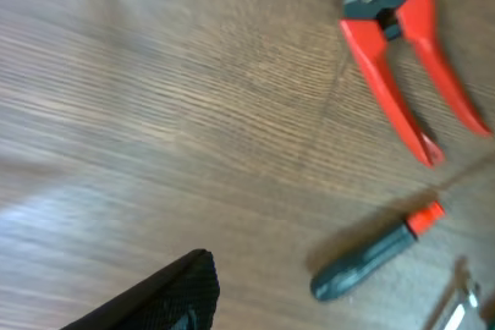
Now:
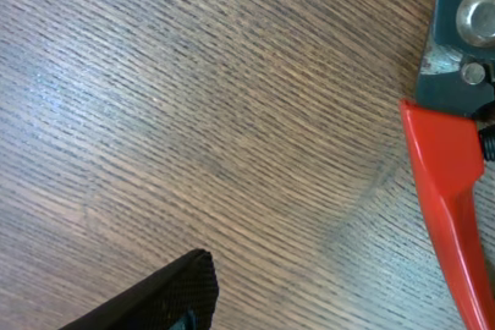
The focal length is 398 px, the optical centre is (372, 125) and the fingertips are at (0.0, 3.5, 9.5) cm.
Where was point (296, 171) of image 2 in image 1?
[294, 77]
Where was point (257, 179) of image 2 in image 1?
[273, 87]
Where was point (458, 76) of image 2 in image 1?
[361, 0]
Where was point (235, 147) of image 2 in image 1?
[259, 70]
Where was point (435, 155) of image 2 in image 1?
[360, 39]
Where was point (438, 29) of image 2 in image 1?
out of view
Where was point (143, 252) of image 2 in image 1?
[214, 153]
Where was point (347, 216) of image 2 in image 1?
[326, 99]
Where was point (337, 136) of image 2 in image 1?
[312, 51]
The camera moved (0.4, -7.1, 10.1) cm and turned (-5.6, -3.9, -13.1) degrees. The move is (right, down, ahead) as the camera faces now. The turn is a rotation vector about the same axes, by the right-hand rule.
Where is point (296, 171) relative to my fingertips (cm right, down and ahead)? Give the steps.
Match in image 1: (294, 77)
Lens distortion: small
Without the rotation = (294, 77) rotated by (5.6, 3.9, 13.1) degrees = (338, 24)
Shift in y = 24 - 171 = -147 px
Pixels from centre = 24 - 125 = -101 px
Depth = (focal length * move down - pixels from centre * move ahead) / shift = (398 * (-7.1) - (-101) * 10.1) / (-147) = (-2825.8 - (-1020.1)) / (-147) = -1805.7 / (-147) = 12.3 cm
Right of the camera = (x - centre x) * depth / focal length = (296 - 372) * 12.3 / 398 = -2.3 cm
Down from the camera = (y - centre y) * depth / focal length = (171 - 125) * 12.3 / 398 = 1.4 cm
Offset = (right, down, depth) - fingertips = (-2.3, 1.4, 12.3) - (0.0, 3.5, 9.5) = (-2.3, -2.1, 2.8) cm
If I closed now, would that point be between the fingertips? no
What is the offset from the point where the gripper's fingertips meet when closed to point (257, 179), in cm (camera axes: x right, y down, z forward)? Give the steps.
Match in image 1: (273, 87)
Lens distortion: small
Without the rotation = (273, 87) rotated by (5.6, 3.9, 13.1) degrees = (315, 30)
Shift in y = 30 - 179 = -149 px
Pixels from centre = 30 - 125 = -95 px
Depth = (focal length * move down - pixels from centre * move ahead) / shift = (398 * (-7.1) - (-95) * 10.1) / (-149) = (-2825.8 - (-959.5)) / (-149) = -1866.3 / (-149) = 12.5 cm
Right of the camera = (x - centre x) * depth / focal length = (257 - 372) * 12.5 / 398 = -3.6 cm
Down from the camera = (y - centre y) * depth / focal length = (179 - 125) * 12.5 / 398 = 1.7 cm
Offset = (right, down, depth) - fingertips = (-3.6, 1.7, 12.5) - (0.0, 3.5, 9.5) = (-3.6, -1.8, 3.0) cm
If I closed now, would that point be between the fingertips? no
